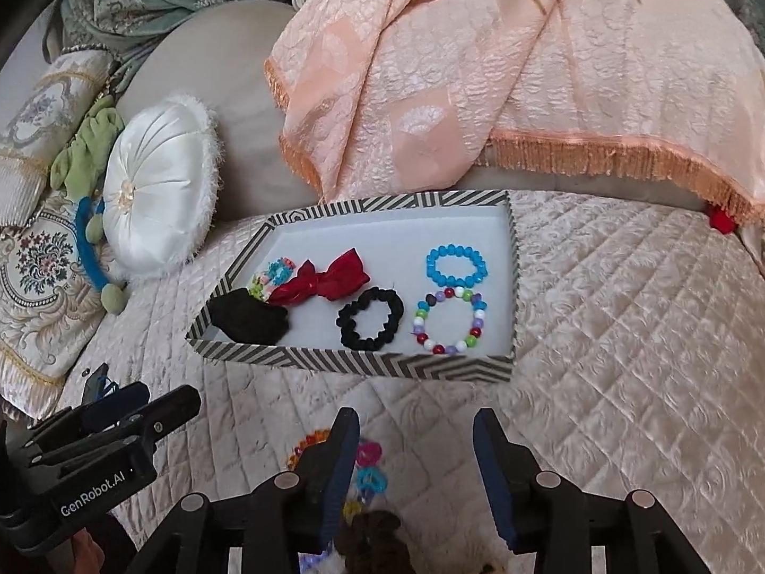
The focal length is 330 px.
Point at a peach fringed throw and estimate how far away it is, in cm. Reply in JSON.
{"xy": [415, 71], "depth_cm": 32.4}
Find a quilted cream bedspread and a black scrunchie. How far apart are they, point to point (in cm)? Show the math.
Quilted cream bedspread: pixel (657, 376), depth ≈ 20.6 cm
Black scrunchie: pixel (350, 337), depth ≈ 28.5 cm
Offset across the image ≈ 25.0 cm
Depth offset = 28.5 - 20.6 = 7.9 cm
Straight-line distance = √(offset across the image² + depth offset²) = √(25.0² + 7.9²) = 26.2 cm
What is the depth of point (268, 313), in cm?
30.6
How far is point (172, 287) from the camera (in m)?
0.46
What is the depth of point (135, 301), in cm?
48.0
